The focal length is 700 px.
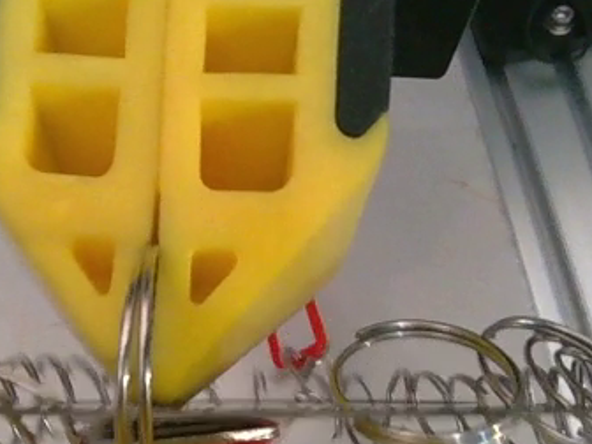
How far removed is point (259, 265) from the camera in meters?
0.075

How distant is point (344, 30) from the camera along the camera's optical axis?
78 millimetres

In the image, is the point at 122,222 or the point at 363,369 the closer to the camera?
the point at 122,222

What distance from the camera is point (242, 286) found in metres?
0.074

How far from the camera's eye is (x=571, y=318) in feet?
0.961

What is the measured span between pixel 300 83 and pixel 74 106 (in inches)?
1.00

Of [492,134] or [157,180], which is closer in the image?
[157,180]

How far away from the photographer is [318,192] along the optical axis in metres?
0.076

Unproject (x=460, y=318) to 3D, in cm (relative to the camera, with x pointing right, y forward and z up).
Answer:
(6.7, 29.7, -4.0)

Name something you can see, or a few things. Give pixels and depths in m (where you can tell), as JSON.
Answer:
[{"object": "keyring", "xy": [432, 402]}, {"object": "small double-wire split ring", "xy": [138, 340]}, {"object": "red-headed key", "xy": [194, 443], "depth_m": 0.086}]

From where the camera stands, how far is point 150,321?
0.235 feet

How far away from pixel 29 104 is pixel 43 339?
26.5 cm

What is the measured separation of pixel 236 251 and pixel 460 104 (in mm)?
283

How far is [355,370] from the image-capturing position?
293 mm

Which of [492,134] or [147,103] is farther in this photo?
[492,134]

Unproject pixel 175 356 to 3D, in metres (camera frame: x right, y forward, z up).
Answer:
(-0.013, 0.074, -0.015)

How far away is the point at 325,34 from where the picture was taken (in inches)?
3.05
